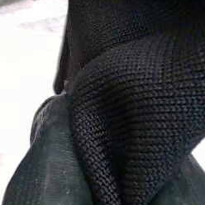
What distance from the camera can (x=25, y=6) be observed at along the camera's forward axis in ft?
3.910

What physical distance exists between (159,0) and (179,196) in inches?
1.58

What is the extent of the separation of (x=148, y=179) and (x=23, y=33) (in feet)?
3.658

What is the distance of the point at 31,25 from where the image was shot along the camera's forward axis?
1138mm

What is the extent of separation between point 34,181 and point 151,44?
3.4 centimetres

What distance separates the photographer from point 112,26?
0.079 metres

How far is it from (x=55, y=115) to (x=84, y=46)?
2.3 cm

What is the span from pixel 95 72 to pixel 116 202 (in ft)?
0.082

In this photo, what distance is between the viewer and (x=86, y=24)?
86 millimetres

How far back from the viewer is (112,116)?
0.063 meters

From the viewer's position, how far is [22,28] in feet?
3.686

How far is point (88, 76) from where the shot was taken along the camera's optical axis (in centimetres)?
6.7

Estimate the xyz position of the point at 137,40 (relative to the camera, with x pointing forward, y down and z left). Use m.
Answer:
(0.069, -0.013, -0.007)

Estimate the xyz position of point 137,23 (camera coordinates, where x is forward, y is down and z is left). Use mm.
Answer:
(75, -18, -8)

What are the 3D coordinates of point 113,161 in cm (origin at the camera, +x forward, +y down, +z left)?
(6.3, 1.1, -0.2)

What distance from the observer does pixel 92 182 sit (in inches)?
2.44

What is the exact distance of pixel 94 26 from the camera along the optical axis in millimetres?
83
